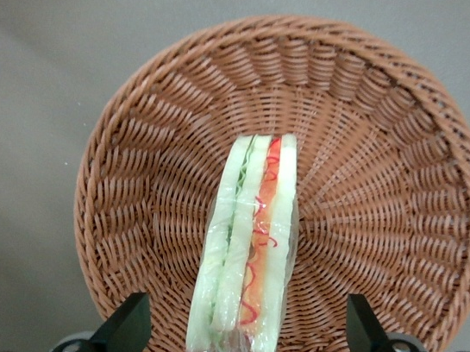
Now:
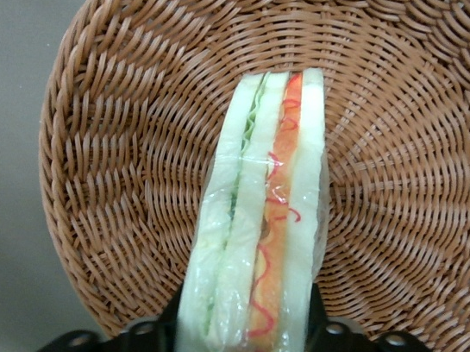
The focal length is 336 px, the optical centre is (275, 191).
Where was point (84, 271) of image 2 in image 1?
[104, 287]
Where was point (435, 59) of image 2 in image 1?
[378, 129]
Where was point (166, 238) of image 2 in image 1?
[169, 260]
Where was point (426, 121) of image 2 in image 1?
[372, 172]
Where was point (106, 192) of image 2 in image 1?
[123, 223]
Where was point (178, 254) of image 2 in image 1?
[179, 274]
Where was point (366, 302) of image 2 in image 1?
[330, 312]
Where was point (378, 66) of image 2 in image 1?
[337, 132]
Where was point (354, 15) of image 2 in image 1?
[320, 95]
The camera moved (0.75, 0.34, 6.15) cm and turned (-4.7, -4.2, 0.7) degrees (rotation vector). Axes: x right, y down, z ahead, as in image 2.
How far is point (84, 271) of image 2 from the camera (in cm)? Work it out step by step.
In image 1: (104, 287)
Lens distortion: small
Without the rotation = (104, 287) rotated by (4.7, 4.2, -0.7) degrees = (138, 257)
Parallax in x = 138 - 84 = 54 px
Pixels from centre = 138 - 275 = -137 px
Depth = (focal length * move right - pixels from centre * move ahead) / parallax = (336 * 0.75 - (-137) * 6.15) / 54 = (252 - (-842.55)) / 54 = 1094.55 / 54 = 20.3 cm
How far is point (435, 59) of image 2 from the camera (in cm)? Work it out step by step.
In image 1: (378, 129)
Lens distortion: small
Without the rotation = (378, 129) rotated by (4.7, 4.2, -0.7) degrees = (407, 96)
Parallax in y = 96 - 59 = 37 px
Pixels from centre = 96 - 191 = -95 px
Depth = (focal length * move down - pixels from centre * move ahead) / parallax = (336 * 0.34 - (-95) * 6.15) / 37 = (114.24 - (-584.25)) / 37 = 698.49 / 37 = 18.9 cm
